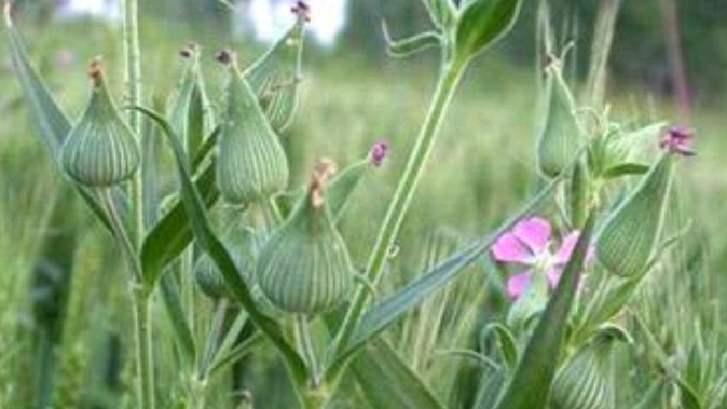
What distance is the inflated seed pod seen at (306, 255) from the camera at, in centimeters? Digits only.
39.0
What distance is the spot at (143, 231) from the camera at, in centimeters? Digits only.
43.8
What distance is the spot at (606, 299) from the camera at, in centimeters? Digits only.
43.0
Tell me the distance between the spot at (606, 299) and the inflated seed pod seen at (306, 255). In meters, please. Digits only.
0.067
